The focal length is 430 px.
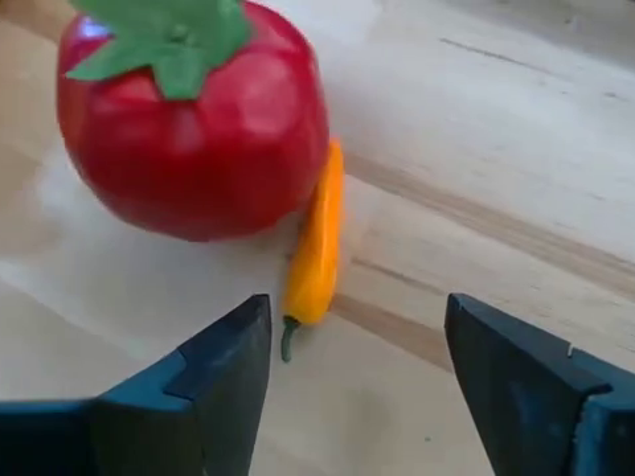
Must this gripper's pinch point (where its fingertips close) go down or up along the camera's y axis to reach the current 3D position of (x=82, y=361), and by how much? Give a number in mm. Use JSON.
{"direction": "down", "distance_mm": 23}

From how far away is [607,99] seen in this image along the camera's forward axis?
13.8cm

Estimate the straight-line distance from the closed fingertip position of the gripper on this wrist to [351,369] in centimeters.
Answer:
3.3

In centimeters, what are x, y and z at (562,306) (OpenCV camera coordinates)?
(7.5, 2.1, 12.8)

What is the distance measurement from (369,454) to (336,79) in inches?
4.87

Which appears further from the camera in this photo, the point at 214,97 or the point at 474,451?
the point at 474,451

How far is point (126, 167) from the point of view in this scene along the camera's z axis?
9.4 centimetres

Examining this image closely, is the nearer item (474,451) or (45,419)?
(45,419)

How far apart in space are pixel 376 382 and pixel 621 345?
7.3 cm

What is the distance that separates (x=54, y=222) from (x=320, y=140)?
10.8 centimetres

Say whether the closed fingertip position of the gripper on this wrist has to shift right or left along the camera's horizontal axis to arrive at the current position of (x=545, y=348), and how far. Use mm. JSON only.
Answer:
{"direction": "right", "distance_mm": 27}

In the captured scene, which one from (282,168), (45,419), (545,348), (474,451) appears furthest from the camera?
(474,451)

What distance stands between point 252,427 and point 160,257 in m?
0.08

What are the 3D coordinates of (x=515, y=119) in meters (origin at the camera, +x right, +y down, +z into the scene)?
(0.066, -0.039, 0.141)

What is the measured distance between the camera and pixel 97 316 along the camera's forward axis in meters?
0.15

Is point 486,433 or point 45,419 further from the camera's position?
point 486,433

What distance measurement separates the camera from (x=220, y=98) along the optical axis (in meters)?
0.09

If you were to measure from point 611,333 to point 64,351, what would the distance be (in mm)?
176

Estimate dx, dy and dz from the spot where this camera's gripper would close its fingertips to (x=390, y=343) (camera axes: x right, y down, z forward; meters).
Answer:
(0.010, 0.014, 0.024)

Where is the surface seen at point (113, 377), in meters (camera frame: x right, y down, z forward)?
(-0.068, 0.046, 0.143)

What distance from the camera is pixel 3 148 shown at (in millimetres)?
165

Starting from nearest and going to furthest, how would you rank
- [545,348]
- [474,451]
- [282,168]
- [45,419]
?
[45,419] < [545,348] < [282,168] < [474,451]

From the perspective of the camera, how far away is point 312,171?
11.4 centimetres

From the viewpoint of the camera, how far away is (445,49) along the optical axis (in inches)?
5.84

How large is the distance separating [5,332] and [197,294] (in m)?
0.07

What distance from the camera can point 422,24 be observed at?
0.496ft

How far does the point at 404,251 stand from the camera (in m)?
0.14
